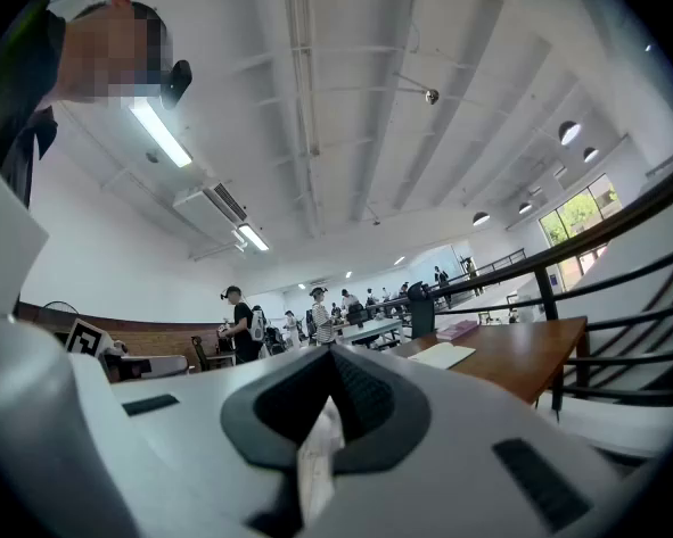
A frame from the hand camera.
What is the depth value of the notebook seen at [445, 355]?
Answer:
0.69 m
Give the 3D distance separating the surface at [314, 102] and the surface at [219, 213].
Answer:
2.02 m
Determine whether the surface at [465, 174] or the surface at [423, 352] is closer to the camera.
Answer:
the surface at [423, 352]
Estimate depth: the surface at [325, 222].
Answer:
4.75 m
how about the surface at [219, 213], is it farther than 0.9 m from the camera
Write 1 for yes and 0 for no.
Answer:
1
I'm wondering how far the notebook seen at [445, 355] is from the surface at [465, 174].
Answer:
5.08 m
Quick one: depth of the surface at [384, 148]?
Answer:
2.61 m
